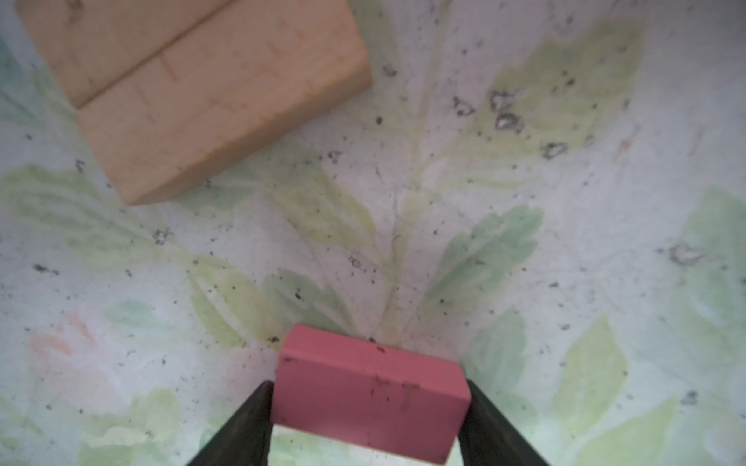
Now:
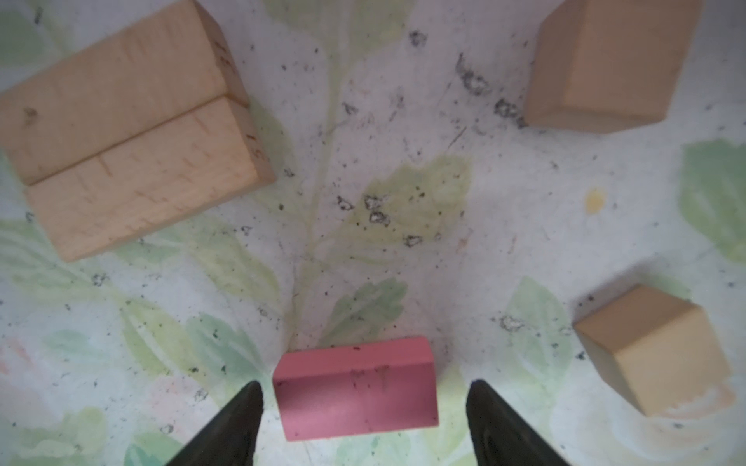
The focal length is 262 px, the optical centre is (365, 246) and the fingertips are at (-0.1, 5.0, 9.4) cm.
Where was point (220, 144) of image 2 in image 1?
[316, 15]
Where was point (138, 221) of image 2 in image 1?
[212, 140]
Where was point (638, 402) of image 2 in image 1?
out of view
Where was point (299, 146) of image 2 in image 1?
[404, 31]
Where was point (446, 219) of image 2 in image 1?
[603, 114]
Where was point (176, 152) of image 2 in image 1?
[259, 35]
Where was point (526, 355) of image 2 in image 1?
[703, 296]
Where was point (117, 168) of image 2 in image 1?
[184, 69]
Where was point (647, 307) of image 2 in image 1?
out of view
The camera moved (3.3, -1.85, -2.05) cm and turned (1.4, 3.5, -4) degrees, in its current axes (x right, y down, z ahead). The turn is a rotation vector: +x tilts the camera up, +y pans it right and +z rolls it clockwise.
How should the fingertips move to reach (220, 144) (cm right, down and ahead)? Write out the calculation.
In image 1: (316, 15)
Lens distortion: small
With the camera's turn undone = (316, 15) rotated by (-1.4, -3.5, 4) degrees = (316, 20)
Parallax in y = 20 - 144 = -124 px
Pixels from centre = 20 - 246 = -226 px
Depth = (focal length * move down - pixels from centre * move ahead) / parallax = (262 * (-1.85) - (-226) * (-2.05)) / (-124) = (-484.7 - 463.3) / (-124) = -948 / (-124) = 7.6 cm
Right of the camera ≈ -4.3 cm
Down from the camera ≈ -2.8 cm
Offset = (right, down, depth) - fingertips = (-4.3, -2.8, 7.6) - (-0.1, 5.0, 9.4) = (-4.2, -7.8, -1.8) cm
Between the fingers? no
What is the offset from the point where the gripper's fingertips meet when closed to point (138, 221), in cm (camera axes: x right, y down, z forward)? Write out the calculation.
In image 1: (212, 140)
Lens distortion: small
With the camera's turn undone = (212, 140) rotated by (-1.4, -3.5, 4) degrees = (199, 132)
Parallax in y = 132 - 221 = -89 px
Pixels from centre = 132 - 246 = -114 px
Depth = (focal length * move down - pixels from centre * move ahead) / parallax = (262 * (-1.85) - (-114) * (-2.05)) / (-89) = (-484.7 - 233.7) / (-89) = -718.4 / (-89) = 8.1 cm
Right of the camera = (x - centre x) * depth / focal length = (138 - 365) * 8.1 / 262 = -7.0 cm
Down from the camera = (y - centre y) * depth / focal length = (221 - 246) * 8.1 / 262 = -0.8 cm
Offset = (right, down, depth) - fingertips = (-7.0, -0.8, 8.1) - (-0.1, 5.0, 9.4) = (-6.9, -5.8, -1.3) cm
Between the fingers? no
